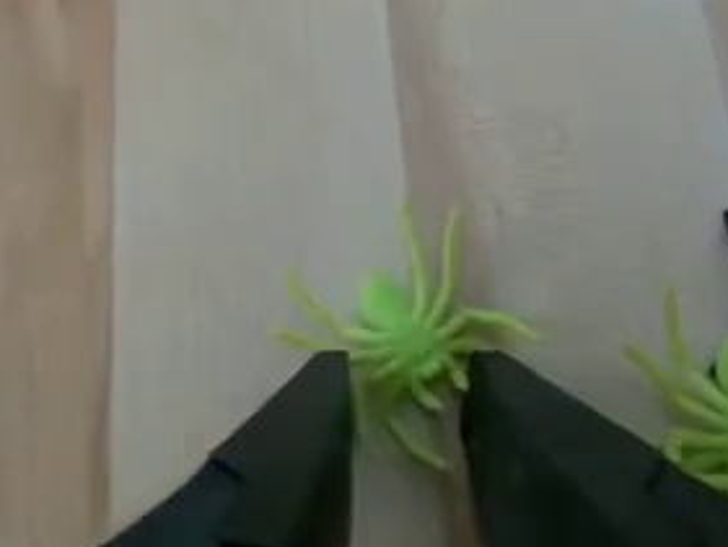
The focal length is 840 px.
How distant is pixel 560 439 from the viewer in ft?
0.266

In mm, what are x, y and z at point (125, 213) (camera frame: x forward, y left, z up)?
(121, 35, 9)

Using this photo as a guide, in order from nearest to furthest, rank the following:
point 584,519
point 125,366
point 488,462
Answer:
point 584,519 → point 488,462 → point 125,366

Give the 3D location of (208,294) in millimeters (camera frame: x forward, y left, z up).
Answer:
(117, 22, -3)

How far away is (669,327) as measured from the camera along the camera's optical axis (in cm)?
10.9

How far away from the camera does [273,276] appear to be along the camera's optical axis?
0.117 meters

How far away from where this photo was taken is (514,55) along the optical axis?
12.2 centimetres

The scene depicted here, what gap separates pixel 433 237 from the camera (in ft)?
0.381

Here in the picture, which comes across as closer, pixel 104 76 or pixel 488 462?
pixel 488 462

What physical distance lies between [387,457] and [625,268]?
0.040 metres

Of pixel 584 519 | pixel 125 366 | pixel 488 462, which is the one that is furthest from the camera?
pixel 125 366

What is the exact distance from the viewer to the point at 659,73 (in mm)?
119

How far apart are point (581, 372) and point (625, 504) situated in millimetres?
42

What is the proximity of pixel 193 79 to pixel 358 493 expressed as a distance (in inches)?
2.58

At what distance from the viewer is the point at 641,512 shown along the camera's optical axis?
67mm

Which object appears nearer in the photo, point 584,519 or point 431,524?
point 584,519

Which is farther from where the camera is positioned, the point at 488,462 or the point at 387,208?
the point at 387,208

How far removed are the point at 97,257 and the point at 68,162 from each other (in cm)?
1.6

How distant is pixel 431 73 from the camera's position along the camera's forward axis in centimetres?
12.3

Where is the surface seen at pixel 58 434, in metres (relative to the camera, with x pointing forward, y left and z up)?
(0.114, 0.042, -0.022)

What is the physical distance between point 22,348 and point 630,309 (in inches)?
3.30

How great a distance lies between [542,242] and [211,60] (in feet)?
0.186

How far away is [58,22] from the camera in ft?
0.431
